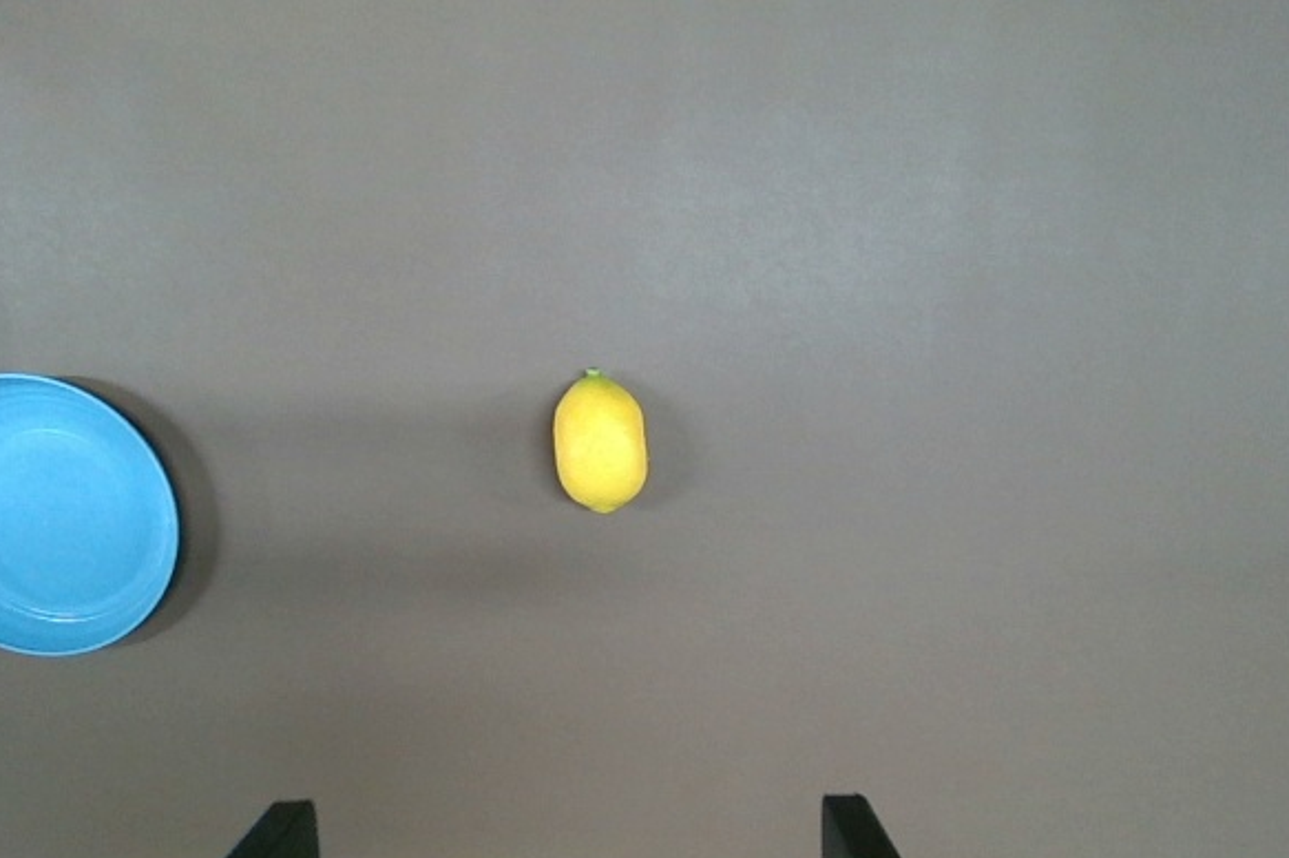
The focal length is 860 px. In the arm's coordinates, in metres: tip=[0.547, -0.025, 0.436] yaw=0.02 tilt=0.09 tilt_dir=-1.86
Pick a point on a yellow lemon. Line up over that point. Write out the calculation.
Yellow lemon: pixel (602, 447)
Spot straight below the gripper: (620, 471)
Gap right in the picture ≈ -0.011 m
Gap up in the picture ≈ 0.015 m
Picture right, in the arm's axes = (cos(yaw), sin(yaw)) = (cos(0.02), sin(0.02)) = (1.000, 0.020)
Picture up, in the arm's axes = (-sin(yaw), cos(yaw)) = (-0.020, 1.000)
Move = gap right × picture right + gap up × picture up = -0.011 × (1.000, 0.020) + 0.015 × (-0.020, 1.000) = (-0.011, 0.015) m
Target = tip + move = (0.547, -0.025) + (-0.011, 0.015) = (0.536, -0.010) m
Distance to move = √((-0.011)² + 0.015²) = 0.019 m
Lined up already (within 0.02 m)? 0.019 < 0.02, so yes
